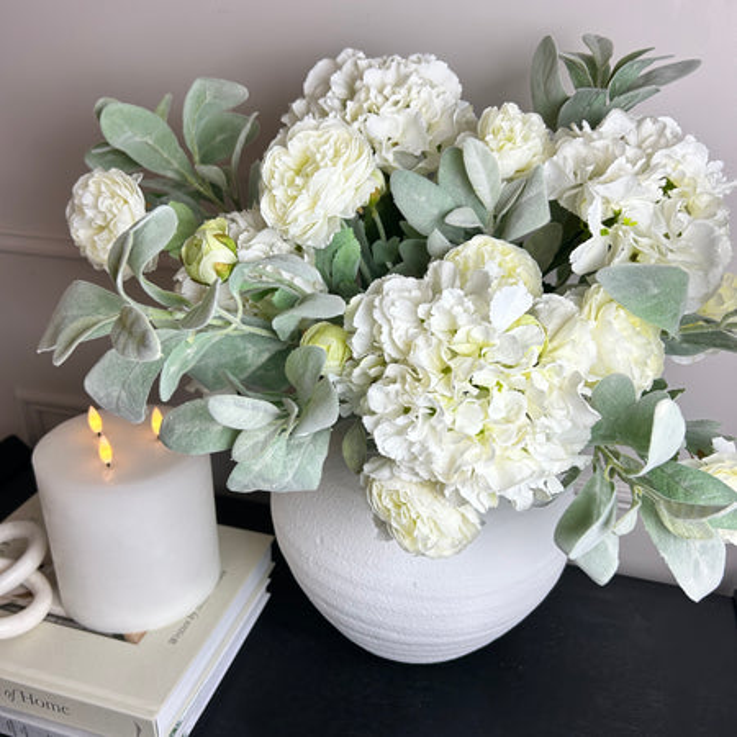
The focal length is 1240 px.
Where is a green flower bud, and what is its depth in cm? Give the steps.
Location: (210, 253)
Edge pixels: (202, 282), (220, 218)
Size in the image = √((220 - 202)² + (282 - 218)²) = 66 px
Actual size ≈ 5.0 cm
Depth = focal length · actual size / size in the image = 1240 · 5.0 / 66 = 93.9 cm
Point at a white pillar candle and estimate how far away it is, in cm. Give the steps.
Location: (126, 524)
Edge pixels: (81, 415), (167, 623)
Size in the image = √((167 - 81)² + (623 - 415)²) = 225 px
Actual size ≈ 20.1 cm
Depth = focal length · actual size / size in the image = 1240 · 20.1 / 225 = 110.8 cm
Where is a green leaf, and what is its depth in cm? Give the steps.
Location: (687, 556)
Edge pixels: (642, 500), (716, 587)
Size in the image = √((716 - 642)² + (587 - 500)²) = 114 px
Actual size ≈ 8.2 cm
Depth = focal length · actual size / size in the image = 1240 · 8.2 / 114 = 89.2 cm
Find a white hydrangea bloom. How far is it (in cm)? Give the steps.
Location: (465, 384)
Edge pixels: (377, 282), (557, 492)
Size in the image = √((557 - 377)² + (492 - 282)²) = 277 px
Actual size ≈ 18.9 cm
Depth = focal length · actual size / size in the image = 1240 · 18.9 / 277 = 84.6 cm
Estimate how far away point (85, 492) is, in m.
1.061
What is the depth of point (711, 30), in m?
1.089
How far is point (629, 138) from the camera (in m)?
0.946
